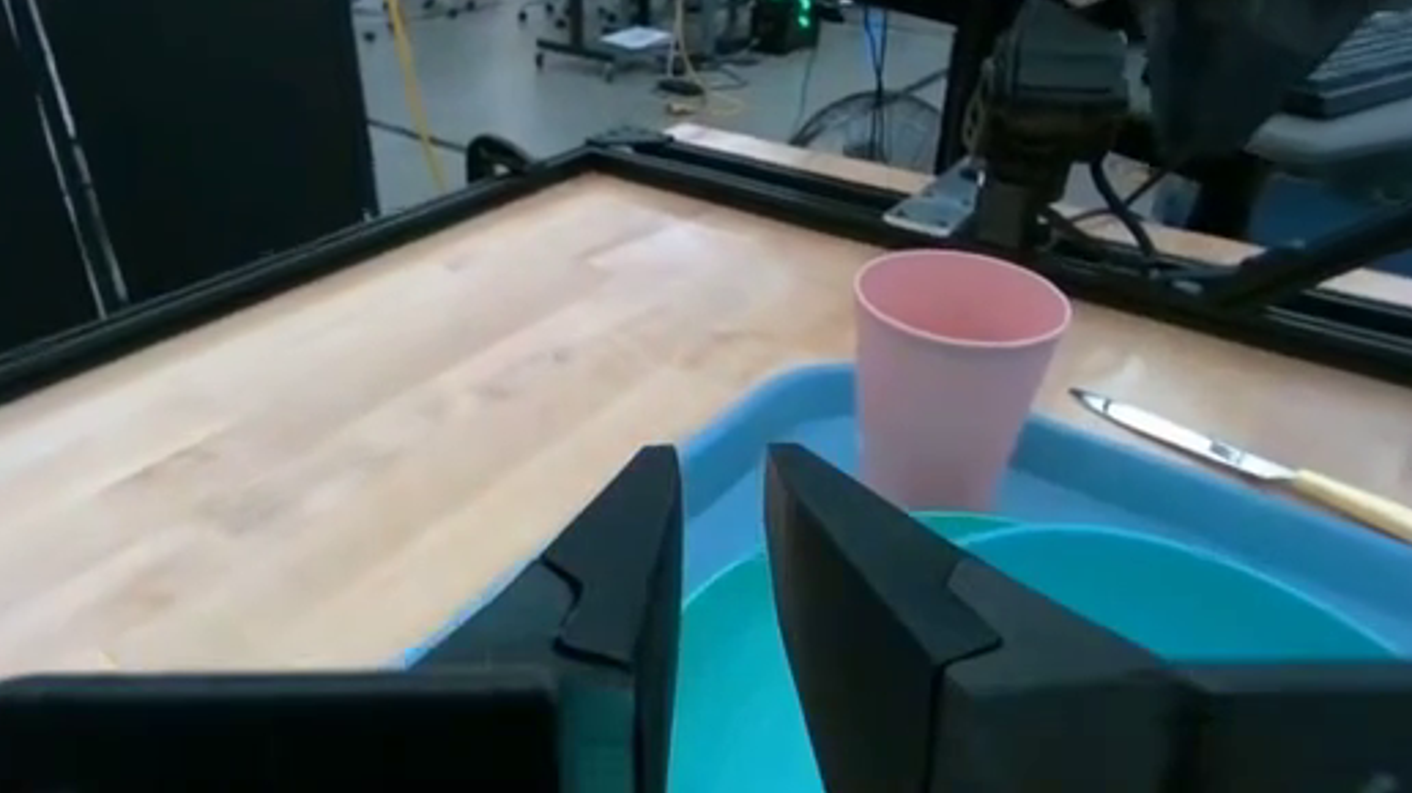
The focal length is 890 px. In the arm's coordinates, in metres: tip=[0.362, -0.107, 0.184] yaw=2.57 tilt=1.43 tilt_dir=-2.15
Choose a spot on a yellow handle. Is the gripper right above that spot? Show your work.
Yellow handle: at (1344, 499)
Going straight down, the gripper lands: below the image
Error right in the image ≈ 0.325 m
Error up in the image ≈ 0.226 m
Image right, in the arm's axes = (cos(yaw), sin(yaw)) = (cos(2.57), sin(2.57)) = (-0.841, 0.541)
Image up, in the arm's axes = (-sin(yaw), cos(yaw)) = (-0.541, -0.841)
Move = error right * image right + error up * image up = 0.325 * (-0.841, 0.541) + 0.226 * (-0.541, -0.841) = (-0.396, -0.014) m
Target = tip + move = (0.362, -0.107) + (-0.396, -0.014) = (-0.034, -0.121) m
Distance to move = sqrt((-0.396)^2 + (-0.014)^2) = 0.396 m
Lined up (within 0.02 m)? 0.396 >= 0.02, so no
